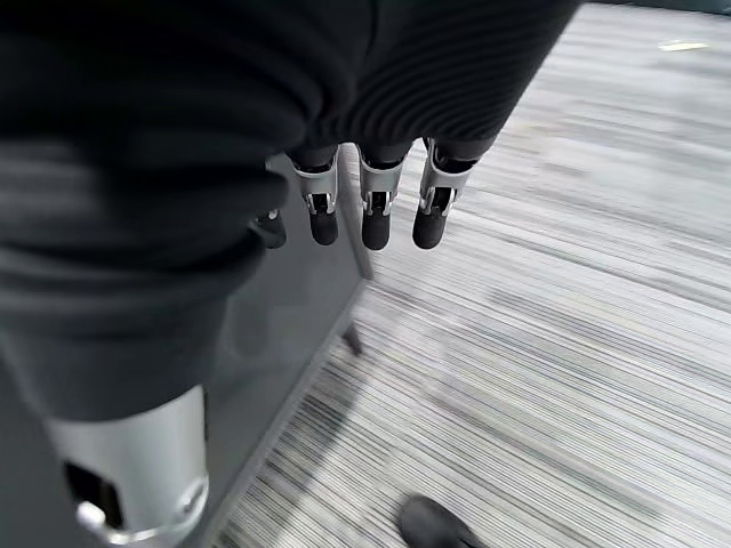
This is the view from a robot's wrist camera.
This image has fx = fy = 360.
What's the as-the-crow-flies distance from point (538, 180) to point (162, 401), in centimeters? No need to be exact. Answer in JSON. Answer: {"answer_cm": 78}
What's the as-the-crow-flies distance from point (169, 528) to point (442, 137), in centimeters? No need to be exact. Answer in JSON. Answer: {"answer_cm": 11}
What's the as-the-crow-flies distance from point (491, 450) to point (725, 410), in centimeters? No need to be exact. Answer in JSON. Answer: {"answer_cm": 31}
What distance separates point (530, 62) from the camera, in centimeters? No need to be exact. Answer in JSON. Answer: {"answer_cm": 7}
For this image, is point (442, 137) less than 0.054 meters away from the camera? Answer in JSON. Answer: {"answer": false}
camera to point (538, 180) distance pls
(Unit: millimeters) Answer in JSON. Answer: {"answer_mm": 689}
